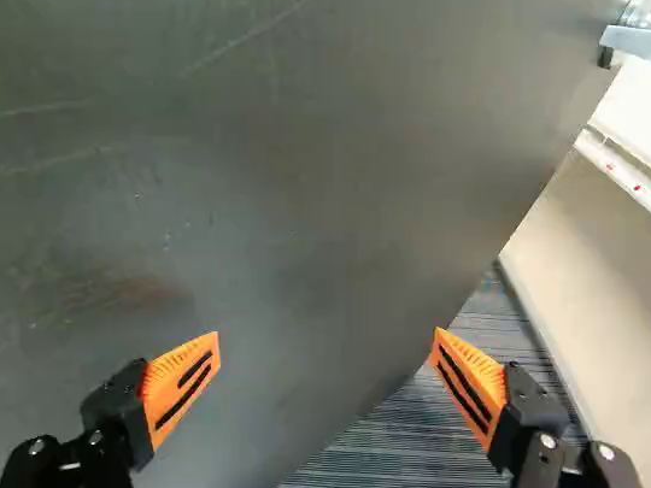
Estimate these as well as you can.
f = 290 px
(1) What's the distance to point column 506, row 306 from the camera position? Answer in a sentence.
Solution: The depth of point column 506, row 306 is 128.9 centimeters.
(2) Between point column 449, row 475 and point column 421, row 400, which is nearer the lens? Answer in a sentence.
Solution: Of point column 421, row 400 and point column 449, row 475, the shallower in depth is point column 449, row 475.
(3) If I'm looking through this camera, how far away is point column 555, row 213? Answer in a sentence.
Solution: Seen from the camera, point column 555, row 213 lies at a depth of 125.0 centimeters.
(4) depth from camera for point column 638, row 316
Answer in a sentence.
Solution: The camera is separated from point column 638, row 316 by 84.6 centimeters.
(5) Out of point column 564, row 359 and point column 488, row 383, which is closer in? Answer in a sentence.
Solution: Comparing point column 564, row 359 and point column 488, row 383, the smaller distance from the camera belongs to point column 488, row 383.
(6) Give me the direct distance from point column 638, row 316 to point column 564, row 359. Answer in a sentence.
Solution: Between point column 638, row 316 and point column 564, row 359, the distance is 28.9 centimeters.
(7) How much distance lies between point column 555, row 213 and point column 449, row 475, point to point? Answer in a sentence.
Solution: The straight-line distance between point column 555, row 213 and point column 449, row 475 is 111.5 centimeters.
(8) How far is point column 488, row 383 away from point column 506, row 306? Answer in a sentence.
Solution: Taking depth into account, point column 488, row 383 and point column 506, row 306 are 140.5 centimeters apart.
